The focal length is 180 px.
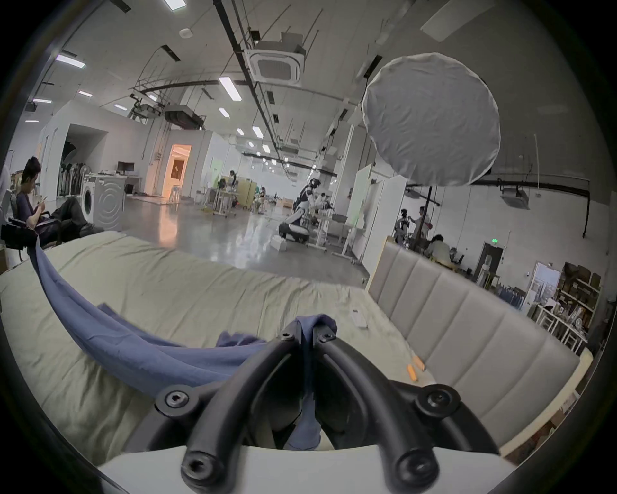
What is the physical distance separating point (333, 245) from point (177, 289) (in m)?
4.33

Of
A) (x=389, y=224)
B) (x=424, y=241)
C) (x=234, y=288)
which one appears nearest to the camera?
(x=234, y=288)

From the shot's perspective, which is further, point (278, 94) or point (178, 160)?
point (178, 160)

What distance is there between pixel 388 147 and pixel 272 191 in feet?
21.46

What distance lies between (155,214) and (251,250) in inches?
120.23

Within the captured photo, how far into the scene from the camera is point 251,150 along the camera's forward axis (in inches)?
272.63

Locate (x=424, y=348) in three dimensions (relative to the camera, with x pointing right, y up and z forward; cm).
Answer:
(44.4, -38.6, 53.4)

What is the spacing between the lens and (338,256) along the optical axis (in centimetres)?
392.4

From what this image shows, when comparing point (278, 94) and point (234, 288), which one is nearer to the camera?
point (234, 288)

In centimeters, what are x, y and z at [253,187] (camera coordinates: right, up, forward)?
(-216.4, 234.3, 665.6)

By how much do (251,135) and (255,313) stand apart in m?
8.13

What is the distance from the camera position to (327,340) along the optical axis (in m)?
0.08

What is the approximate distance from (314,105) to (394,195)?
17.287 feet

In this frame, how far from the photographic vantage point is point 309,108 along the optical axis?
18.270 ft

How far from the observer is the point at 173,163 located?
219.97 inches

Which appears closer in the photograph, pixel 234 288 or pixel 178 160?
pixel 234 288

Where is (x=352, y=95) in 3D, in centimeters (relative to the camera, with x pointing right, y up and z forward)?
(123.0, 426.3, 388.4)

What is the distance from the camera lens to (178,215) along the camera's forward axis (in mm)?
3898

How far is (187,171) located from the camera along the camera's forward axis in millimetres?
5650

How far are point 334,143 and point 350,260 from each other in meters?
5.09

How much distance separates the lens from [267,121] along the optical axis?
5932 millimetres

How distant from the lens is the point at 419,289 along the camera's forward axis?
66.7 cm

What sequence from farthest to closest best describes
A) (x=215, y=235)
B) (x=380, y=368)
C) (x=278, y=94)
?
(x=278, y=94) → (x=215, y=235) → (x=380, y=368)
